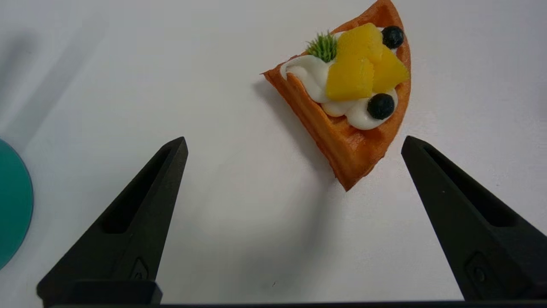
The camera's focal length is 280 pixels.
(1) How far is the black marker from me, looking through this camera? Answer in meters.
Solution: I don't see a black marker.
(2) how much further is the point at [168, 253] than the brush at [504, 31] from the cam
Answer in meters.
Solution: I don't see a brush.
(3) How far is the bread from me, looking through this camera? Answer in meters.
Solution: 0.139 meters.
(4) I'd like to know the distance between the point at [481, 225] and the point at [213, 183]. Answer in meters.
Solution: ~0.147 meters
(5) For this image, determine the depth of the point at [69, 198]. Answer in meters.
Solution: About 0.184 meters.
